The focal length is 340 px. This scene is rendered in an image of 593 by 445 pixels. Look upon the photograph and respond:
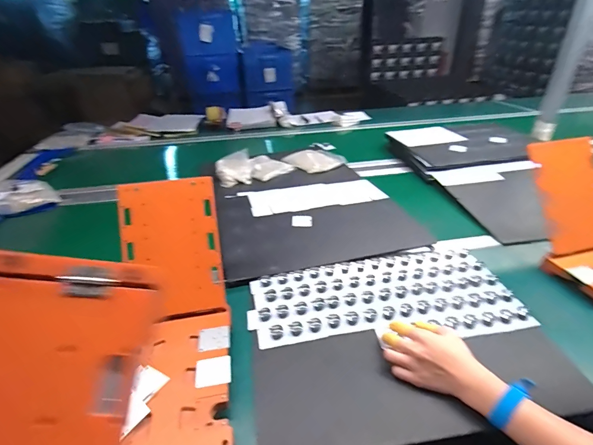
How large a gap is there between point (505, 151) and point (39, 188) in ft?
4.857

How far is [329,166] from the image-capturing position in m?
1.145

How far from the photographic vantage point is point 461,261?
2.384 ft

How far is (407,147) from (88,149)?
128.9 cm

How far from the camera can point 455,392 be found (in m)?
0.469

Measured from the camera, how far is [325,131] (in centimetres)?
158.9

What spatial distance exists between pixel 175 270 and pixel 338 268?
31.9 centimetres

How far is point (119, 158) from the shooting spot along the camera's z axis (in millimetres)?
1411

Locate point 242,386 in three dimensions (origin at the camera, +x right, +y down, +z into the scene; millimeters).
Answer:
(-79, 237, 489)

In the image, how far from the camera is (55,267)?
8.30 inches

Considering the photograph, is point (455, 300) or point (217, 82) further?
point (217, 82)

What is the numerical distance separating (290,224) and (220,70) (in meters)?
2.125

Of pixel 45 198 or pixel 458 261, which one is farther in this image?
pixel 45 198

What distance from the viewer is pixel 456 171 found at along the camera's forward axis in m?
1.046

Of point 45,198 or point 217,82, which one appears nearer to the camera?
point 45,198

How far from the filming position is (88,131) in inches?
58.38

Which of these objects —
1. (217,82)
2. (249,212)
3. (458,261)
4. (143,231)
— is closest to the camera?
(143,231)

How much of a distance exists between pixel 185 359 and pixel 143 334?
33.8 cm

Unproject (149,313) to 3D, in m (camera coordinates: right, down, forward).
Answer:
(-0.095, 0.059, 0.218)

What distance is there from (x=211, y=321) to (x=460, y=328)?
16.67 inches

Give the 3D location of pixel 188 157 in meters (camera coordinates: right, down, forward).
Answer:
(-0.485, -0.294, 1.519)

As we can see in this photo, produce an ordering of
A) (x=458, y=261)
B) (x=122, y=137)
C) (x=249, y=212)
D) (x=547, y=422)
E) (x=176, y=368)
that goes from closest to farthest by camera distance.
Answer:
(x=547, y=422) → (x=176, y=368) → (x=458, y=261) → (x=249, y=212) → (x=122, y=137)

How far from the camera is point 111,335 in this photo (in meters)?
0.205
